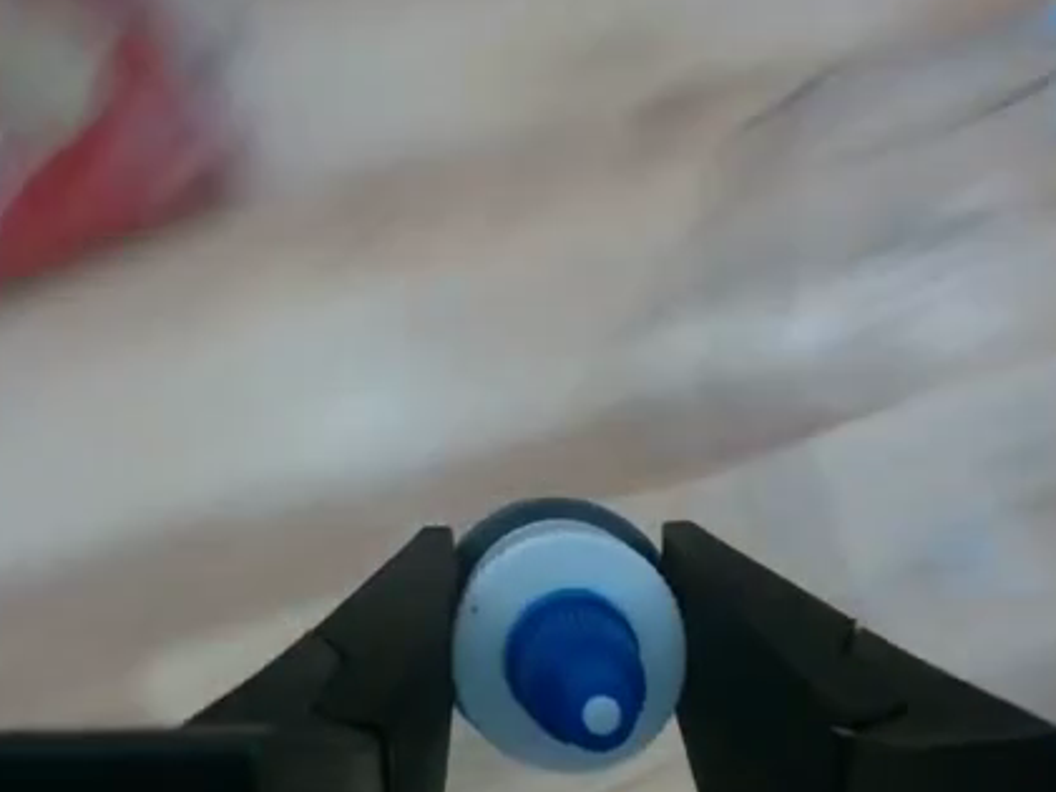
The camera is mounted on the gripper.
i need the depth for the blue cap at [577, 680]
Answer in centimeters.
approximately 7.8 centimeters

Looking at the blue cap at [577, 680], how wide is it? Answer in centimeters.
approximately 1.5 centimeters

